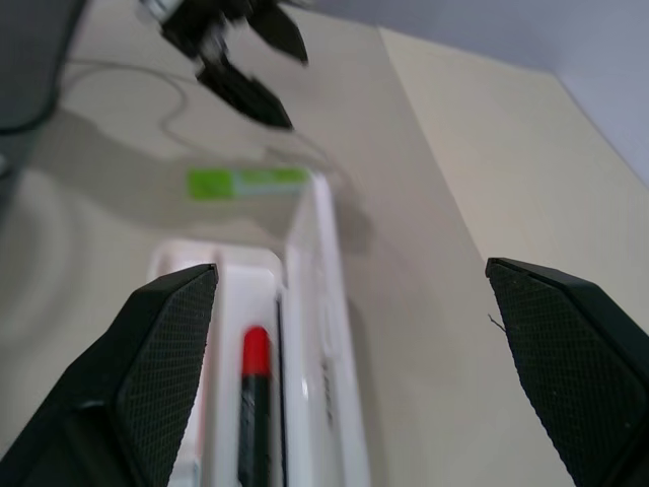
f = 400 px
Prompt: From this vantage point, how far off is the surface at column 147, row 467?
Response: 2.5 inches

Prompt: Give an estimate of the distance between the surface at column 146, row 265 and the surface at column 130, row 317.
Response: 9.1 inches

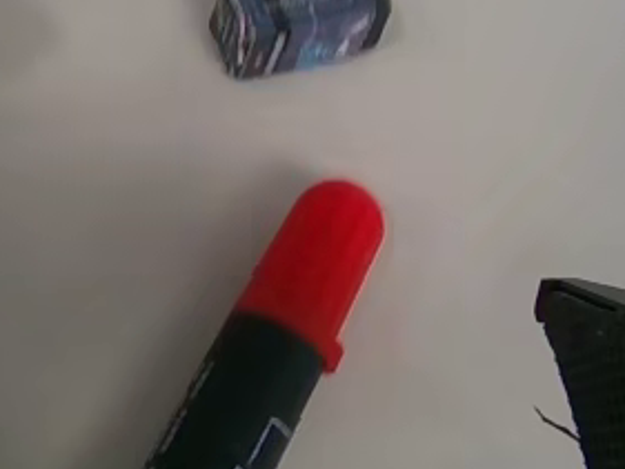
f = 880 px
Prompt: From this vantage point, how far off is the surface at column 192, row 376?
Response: 6.2 inches

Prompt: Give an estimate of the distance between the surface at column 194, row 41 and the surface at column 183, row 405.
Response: 3.3 inches

